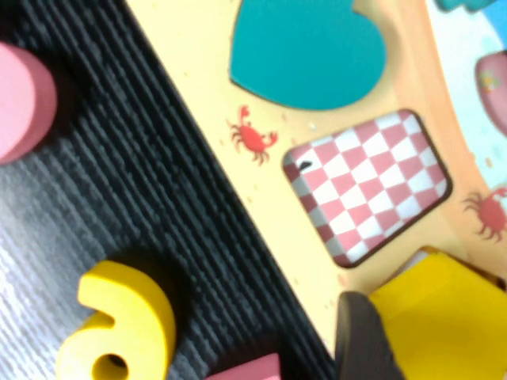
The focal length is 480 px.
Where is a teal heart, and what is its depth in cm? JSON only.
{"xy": [307, 49], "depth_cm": 10.7}
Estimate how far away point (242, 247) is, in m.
0.127
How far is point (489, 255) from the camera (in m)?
0.120
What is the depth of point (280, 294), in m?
0.129
